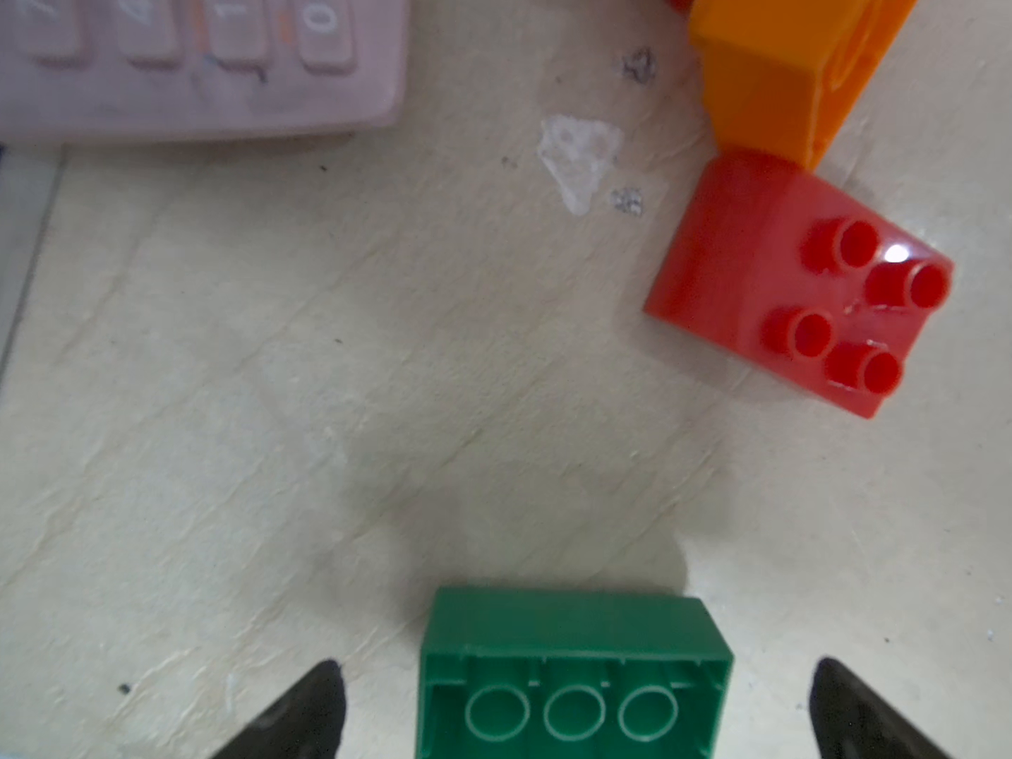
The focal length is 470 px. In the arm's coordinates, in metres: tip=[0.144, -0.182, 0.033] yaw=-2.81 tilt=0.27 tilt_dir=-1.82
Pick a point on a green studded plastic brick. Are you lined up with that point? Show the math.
Green studded plastic brick: at (571, 686)
Where the gripper would land: (568, 664)
Gap right in the picture ≈ 0.001 m
Gap up in the picture ≈ -0.004 m
Picture right, in the arm's axes = (cos(yaw), sin(yaw)) = (cos(-2.81), sin(-2.81)) = (-0.946, -0.326)
Picture up, in the arm's axes = (-sin(yaw), cos(yaw)) = (0.326, -0.946)
Move = gap right × picture right + gap up × picture up = 0.001 × (-0.946, -0.326) + (-0.004) × (0.326, -0.946) = (-0.002, 0.003) m
New position = tip + move = (0.144, -0.182) + (-0.002, 0.003) = (0.142, -0.179) m
Distance to move = √((-0.002)² + 0.003²) = 0.004 m
Lined up (within 0.02 m)? 0.004 < 0.02, so yes
